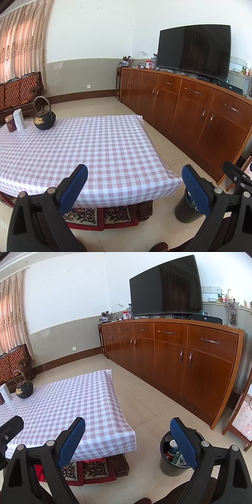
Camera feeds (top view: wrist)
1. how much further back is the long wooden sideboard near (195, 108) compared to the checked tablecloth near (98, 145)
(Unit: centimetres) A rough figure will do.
44
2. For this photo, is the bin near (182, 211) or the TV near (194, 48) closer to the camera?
bin
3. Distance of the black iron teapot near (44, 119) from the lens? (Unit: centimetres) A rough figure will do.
54
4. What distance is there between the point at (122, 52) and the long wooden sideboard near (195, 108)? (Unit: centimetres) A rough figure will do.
240
